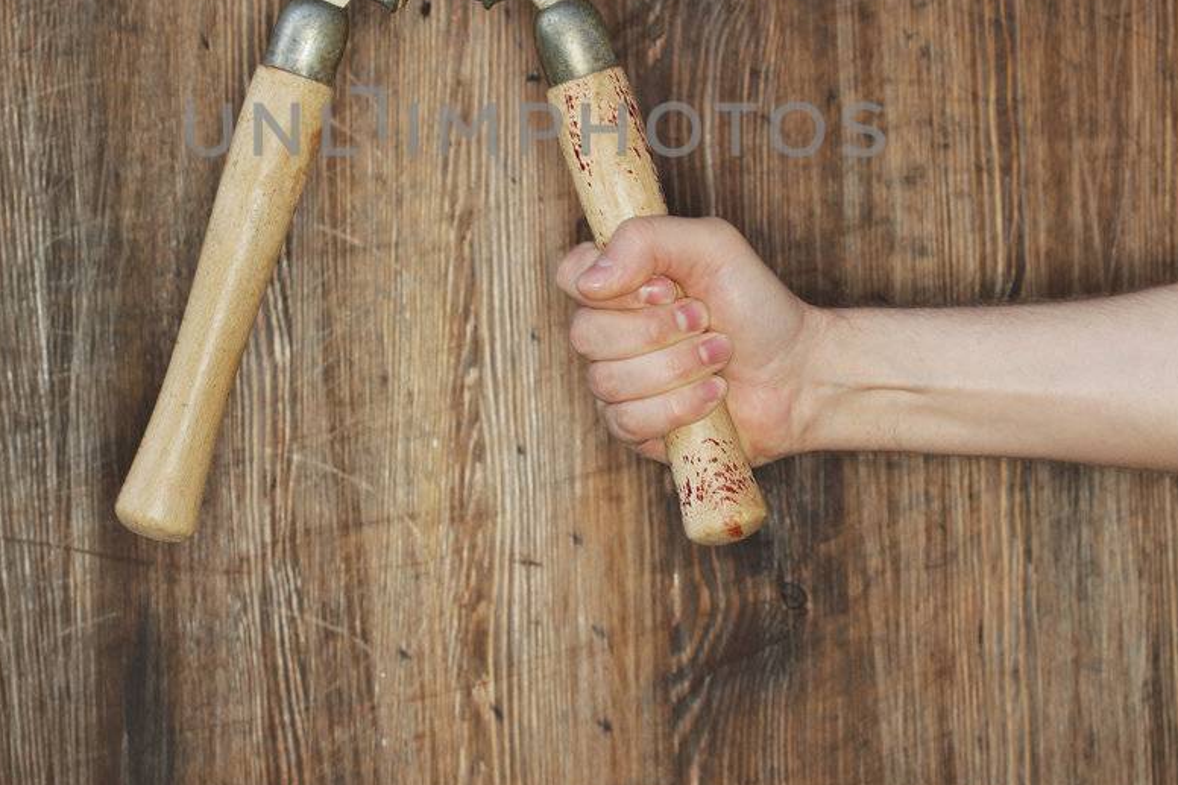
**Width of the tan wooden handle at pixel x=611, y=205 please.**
2.9 centimetres.

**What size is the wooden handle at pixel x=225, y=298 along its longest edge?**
18.1 centimetres.

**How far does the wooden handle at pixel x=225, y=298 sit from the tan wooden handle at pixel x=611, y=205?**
14.9 centimetres.

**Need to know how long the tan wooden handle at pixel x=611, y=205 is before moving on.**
18.2 centimetres.

